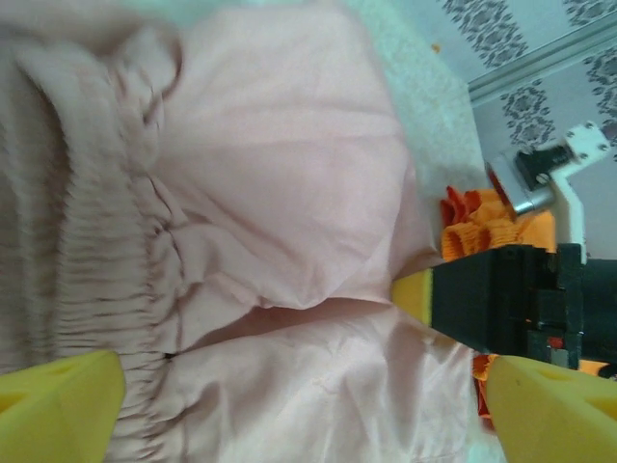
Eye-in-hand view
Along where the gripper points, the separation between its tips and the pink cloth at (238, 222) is 4.6 in.
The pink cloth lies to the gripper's left.
